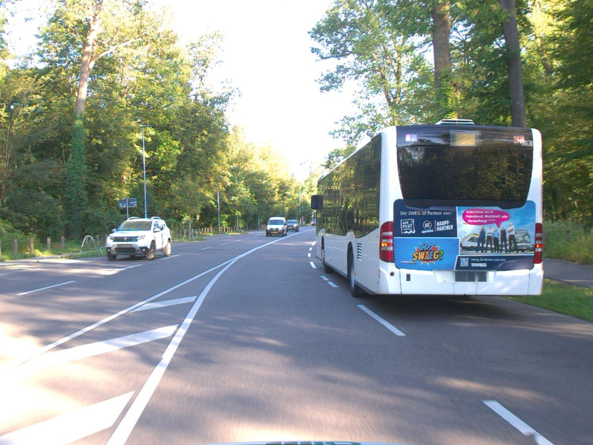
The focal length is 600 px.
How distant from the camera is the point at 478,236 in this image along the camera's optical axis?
8.31m

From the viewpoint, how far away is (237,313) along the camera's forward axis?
1032cm

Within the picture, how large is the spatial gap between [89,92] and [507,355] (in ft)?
149

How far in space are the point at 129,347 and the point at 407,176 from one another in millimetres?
4269

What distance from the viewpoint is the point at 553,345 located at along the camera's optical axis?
7539 mm

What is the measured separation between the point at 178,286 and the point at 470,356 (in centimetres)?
883

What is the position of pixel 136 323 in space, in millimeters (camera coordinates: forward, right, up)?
(9136, -2453, -1478)

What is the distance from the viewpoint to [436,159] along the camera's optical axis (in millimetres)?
8338

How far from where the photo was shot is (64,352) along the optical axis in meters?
7.24

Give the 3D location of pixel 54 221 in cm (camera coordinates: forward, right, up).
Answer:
(3781, -1545, 7)

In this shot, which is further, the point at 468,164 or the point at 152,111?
the point at 152,111

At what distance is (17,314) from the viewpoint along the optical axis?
10024 mm

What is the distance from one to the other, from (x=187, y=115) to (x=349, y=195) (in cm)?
5192

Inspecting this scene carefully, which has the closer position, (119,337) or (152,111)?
(119,337)

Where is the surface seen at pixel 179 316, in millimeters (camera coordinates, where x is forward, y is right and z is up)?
(9794, -1922, -1477)

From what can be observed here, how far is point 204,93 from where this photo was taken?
2504 inches

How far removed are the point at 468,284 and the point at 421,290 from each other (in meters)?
0.67

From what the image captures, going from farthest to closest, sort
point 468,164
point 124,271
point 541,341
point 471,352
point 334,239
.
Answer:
1. point 124,271
2. point 334,239
3. point 468,164
4. point 541,341
5. point 471,352

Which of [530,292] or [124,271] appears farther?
[124,271]

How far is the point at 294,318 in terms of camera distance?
9595 millimetres

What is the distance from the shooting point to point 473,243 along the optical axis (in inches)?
328

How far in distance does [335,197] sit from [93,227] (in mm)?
32023

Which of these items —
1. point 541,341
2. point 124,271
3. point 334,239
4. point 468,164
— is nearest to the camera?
point 541,341
